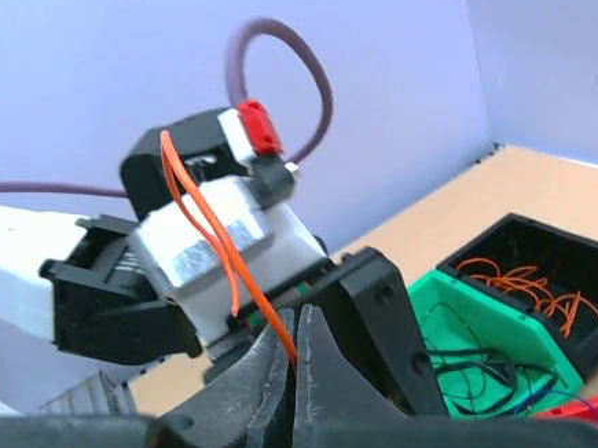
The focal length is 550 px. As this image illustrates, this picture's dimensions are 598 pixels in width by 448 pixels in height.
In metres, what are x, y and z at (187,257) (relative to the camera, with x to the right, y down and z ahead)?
(-0.040, 0.012, 0.197)

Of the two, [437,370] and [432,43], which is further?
[432,43]

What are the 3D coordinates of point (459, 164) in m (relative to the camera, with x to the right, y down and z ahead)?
(0.278, -0.103, 0.936)

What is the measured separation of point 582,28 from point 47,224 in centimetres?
67.5

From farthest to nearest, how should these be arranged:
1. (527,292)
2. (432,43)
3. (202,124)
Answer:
(432,43)
(527,292)
(202,124)

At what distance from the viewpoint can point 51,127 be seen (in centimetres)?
64.8

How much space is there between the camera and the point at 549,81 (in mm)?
779

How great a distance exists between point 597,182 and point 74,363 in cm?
76.6

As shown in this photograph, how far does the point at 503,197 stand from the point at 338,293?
64.2 cm

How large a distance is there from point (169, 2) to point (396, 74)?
0.345 meters

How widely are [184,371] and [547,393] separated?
0.449 m

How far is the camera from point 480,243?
591mm

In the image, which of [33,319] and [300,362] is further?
[33,319]

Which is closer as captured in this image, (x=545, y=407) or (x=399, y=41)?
(x=545, y=407)

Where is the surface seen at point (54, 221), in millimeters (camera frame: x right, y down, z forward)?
(-146, -1, 328)

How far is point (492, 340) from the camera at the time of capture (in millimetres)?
524

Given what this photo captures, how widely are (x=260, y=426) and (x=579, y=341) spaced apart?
1.767 ft

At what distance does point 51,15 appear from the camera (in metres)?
0.613

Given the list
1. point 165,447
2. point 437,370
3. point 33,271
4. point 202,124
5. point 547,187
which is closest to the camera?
point 165,447

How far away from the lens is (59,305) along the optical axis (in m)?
0.297

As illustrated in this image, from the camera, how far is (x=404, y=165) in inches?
34.82

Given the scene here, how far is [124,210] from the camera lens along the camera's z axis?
712mm

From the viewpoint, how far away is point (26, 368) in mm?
728
